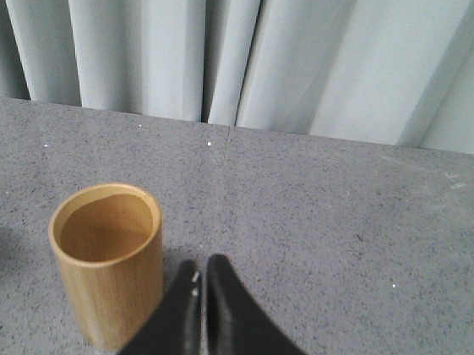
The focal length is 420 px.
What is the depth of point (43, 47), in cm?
60.9
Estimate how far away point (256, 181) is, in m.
0.54
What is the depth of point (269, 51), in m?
0.54
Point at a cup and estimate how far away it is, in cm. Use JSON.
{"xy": [105, 229], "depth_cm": 35.5}
